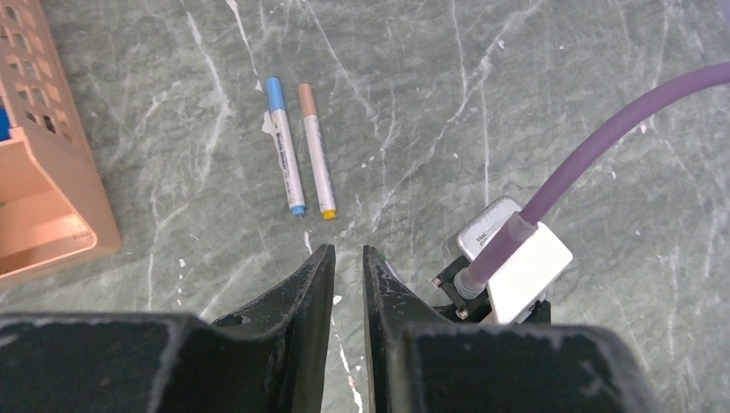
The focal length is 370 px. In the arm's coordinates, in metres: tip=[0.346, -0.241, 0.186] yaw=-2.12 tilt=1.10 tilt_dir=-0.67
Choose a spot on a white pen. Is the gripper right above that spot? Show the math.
White pen: pixel (323, 184)
Spot straight below the gripper: (310, 269)
Offset right in the image: about 0.007 m
Offset up in the image: about 0.072 m
Image right, in the arm's axes = (cos(yaw), sin(yaw)) = (cos(-2.12), sin(-2.12)) = (-0.522, -0.853)
Image up, in the arm's axes = (-sin(yaw), cos(yaw)) = (0.853, -0.522)
Move = offset right * image right + offset up * image up = 0.007 * (-0.522, -0.853) + 0.072 * (0.853, -0.522) = (0.058, -0.044) m
New position = tip + move = (0.346, -0.241) + (0.058, -0.044) = (0.404, -0.285) m
Length of the move = sqrt(0.058^2 + (-0.044)^2) = 0.073 m
Lined up (within 0.02 m)? 0.073 >= 0.02, so no
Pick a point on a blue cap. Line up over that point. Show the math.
Blue cap: pixel (272, 83)
Spot straight below the gripper: (310, 269)
Offset right in the image: about -0.041 m
Offset up in the image: about 0.159 m
Image right, in the arm's axes = (cos(yaw), sin(yaw)) = (cos(-2.12), sin(-2.12)) = (-0.522, -0.853)
Image up, in the arm's axes = (-sin(yaw), cos(yaw)) = (0.853, -0.522)
Move = offset right * image right + offset up * image up = -0.041 * (-0.522, -0.853) + 0.159 * (0.853, -0.522) = (0.157, -0.048) m
New position = tip + move = (0.346, -0.241) + (0.157, -0.048) = (0.503, -0.289) m
Length of the move = sqrt(0.157^2 + (-0.048)^2) = 0.164 m
Lined up already (within 0.02 m)? 0.164 >= 0.02, so no
